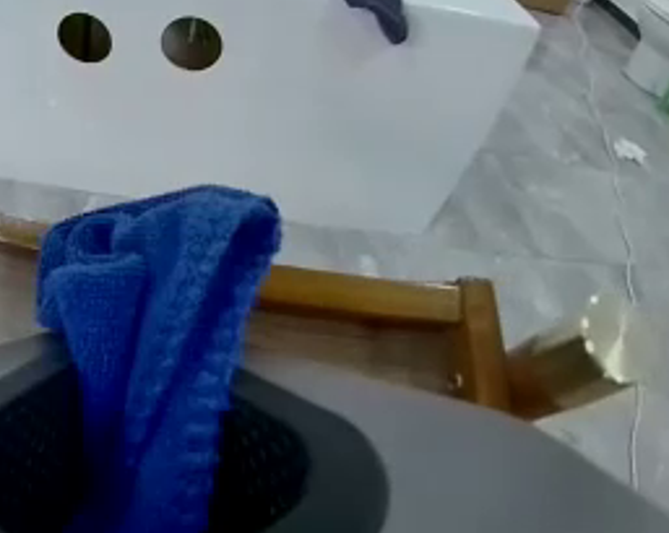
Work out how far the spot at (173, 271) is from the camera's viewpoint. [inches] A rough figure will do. It's roughly 3 inches from the lens.
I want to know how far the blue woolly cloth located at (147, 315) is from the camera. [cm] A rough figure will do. 8 centimetres or so.
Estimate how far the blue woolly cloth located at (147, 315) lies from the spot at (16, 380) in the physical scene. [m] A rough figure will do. Roughly 0.03 metres.
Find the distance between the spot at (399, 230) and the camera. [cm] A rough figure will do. The depth is 107 centimetres.
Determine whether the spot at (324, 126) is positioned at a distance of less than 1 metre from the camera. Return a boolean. True
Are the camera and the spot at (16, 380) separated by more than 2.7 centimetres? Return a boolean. True
